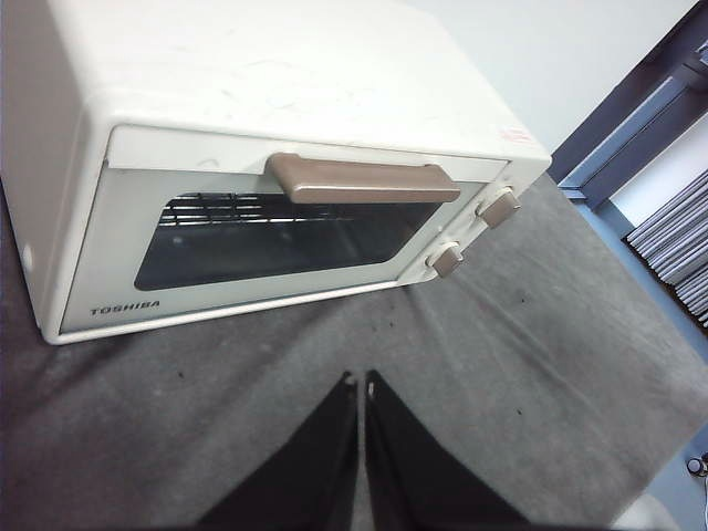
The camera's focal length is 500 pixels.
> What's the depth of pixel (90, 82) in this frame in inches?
About 8in from the camera.
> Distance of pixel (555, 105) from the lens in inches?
Roughly 56in from the viewpoint.
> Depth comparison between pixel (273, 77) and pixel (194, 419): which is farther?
Pixel (194, 419), I'd say.
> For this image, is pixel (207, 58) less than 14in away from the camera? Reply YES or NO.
YES.
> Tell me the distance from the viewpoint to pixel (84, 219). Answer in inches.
9in or so.
